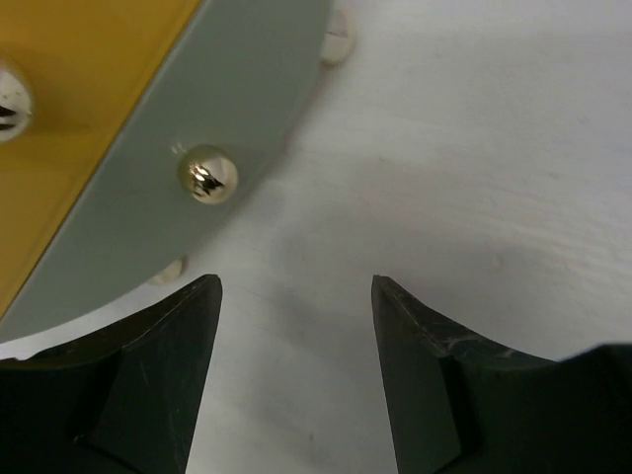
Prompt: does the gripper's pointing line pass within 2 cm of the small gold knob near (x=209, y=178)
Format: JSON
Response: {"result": false}

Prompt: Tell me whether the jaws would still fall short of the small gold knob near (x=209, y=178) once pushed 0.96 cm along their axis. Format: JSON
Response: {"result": true}

